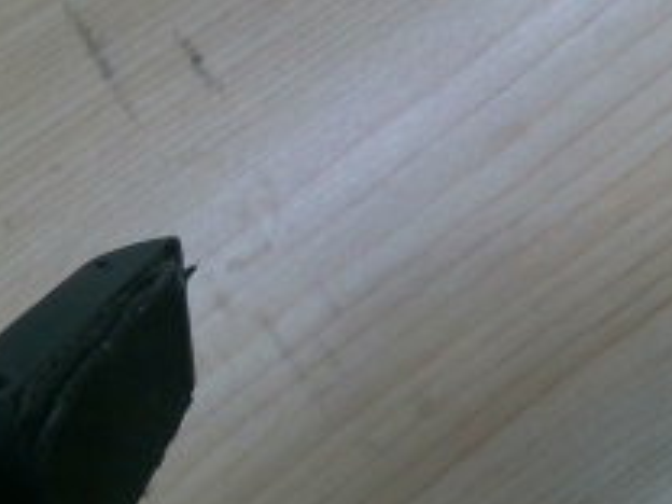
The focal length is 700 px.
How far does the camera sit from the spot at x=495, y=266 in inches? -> 6.5
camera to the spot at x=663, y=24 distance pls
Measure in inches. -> 6.2
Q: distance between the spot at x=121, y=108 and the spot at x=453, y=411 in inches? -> 4.4
